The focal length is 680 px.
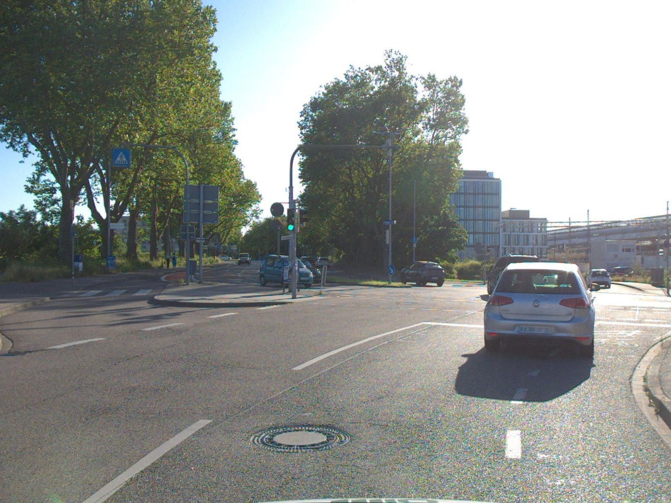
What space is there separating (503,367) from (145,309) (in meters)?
12.8

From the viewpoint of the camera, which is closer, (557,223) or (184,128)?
(184,128)

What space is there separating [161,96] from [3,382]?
35527 mm

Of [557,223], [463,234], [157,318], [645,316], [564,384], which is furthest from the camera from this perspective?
[463,234]

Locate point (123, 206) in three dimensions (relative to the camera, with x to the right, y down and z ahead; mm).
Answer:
(-17460, -3523, 56049)

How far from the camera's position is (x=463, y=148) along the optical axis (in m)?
71.6

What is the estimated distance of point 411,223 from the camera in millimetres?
68716

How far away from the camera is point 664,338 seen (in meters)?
12.4

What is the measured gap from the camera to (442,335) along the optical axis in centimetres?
1291

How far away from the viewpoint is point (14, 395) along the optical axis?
747 cm

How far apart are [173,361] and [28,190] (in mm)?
39368

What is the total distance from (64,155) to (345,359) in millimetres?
38367

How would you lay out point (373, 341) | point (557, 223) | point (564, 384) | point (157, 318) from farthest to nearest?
point (557, 223), point (157, 318), point (373, 341), point (564, 384)

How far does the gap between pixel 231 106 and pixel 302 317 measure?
65969mm

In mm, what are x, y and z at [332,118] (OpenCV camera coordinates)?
(-296, -11534, 61660)

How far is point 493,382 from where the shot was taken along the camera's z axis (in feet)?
27.0

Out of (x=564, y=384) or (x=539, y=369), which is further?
(x=539, y=369)

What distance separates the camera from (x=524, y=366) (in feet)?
31.3

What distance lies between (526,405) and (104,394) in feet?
15.0

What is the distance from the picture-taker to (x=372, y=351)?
10.7 m

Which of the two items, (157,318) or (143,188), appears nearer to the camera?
(157,318)

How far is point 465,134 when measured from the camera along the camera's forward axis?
217 ft

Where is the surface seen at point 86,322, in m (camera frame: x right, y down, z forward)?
(-5.69, 1.54, 15.61)
